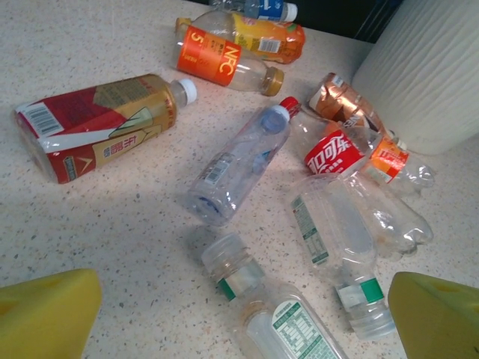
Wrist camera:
Query: If a cloth is pulled across the picture starting from the right edge, which gets covered first: the orange label at (x=210, y=57) or the green-and-white label at (x=315, y=244)?
Result: The green-and-white label
Query: If the image is split into two equal columns numbered 0 and 1 from the right, which holds the green-and-white label at (x=315, y=244), column 1 or column 0?
Result: Column 0
